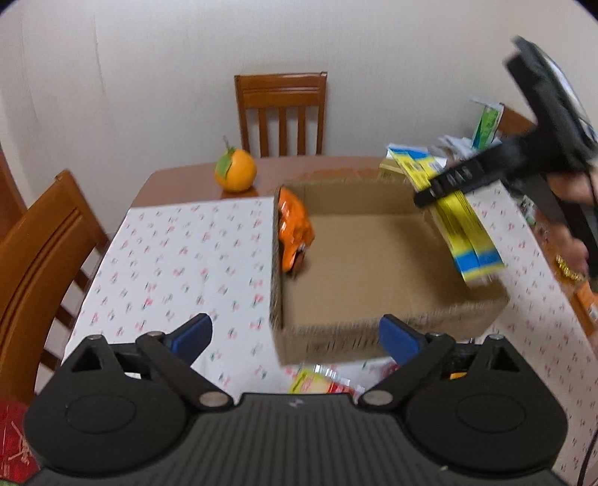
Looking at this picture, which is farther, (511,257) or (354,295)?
(511,257)

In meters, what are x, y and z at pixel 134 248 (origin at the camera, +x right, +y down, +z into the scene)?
(-0.262, -0.005, 0.399)

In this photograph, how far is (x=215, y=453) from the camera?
4.2 centimetres

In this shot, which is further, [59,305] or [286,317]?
[59,305]

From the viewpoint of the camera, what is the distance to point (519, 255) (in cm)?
38.7

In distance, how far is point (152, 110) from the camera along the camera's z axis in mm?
1040

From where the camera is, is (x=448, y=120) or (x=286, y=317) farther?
(x=448, y=120)

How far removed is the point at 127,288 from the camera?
1.114ft

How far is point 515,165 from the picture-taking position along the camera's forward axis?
119mm

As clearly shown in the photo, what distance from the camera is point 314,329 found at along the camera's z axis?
0.22 meters

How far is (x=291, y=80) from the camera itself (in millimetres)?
988

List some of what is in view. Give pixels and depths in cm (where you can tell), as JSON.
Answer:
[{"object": "orange snack pack", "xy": [295, 232], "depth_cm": 33.9}, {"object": "open cardboard box", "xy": [373, 330]}]

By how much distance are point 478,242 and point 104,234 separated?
583 millimetres

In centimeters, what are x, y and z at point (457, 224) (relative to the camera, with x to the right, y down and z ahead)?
(14.7, -2.5, 22.2)

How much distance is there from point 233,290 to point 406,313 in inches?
8.36

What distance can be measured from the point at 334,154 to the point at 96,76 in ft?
4.12

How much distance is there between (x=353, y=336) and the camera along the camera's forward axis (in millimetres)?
232

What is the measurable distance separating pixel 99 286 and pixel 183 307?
157 millimetres
